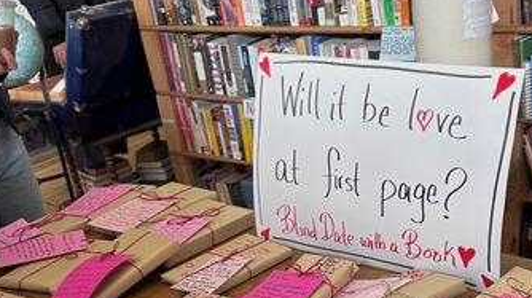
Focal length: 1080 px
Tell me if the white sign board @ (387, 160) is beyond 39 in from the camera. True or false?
true

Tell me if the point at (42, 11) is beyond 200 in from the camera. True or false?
false

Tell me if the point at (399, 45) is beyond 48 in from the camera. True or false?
true

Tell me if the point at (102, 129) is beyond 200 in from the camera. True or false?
false

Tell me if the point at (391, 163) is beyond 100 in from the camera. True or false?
false

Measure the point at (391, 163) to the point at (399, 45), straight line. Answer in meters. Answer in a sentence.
As the crow flies, the point at (391, 163) to the point at (399, 45) is 1.24 m.

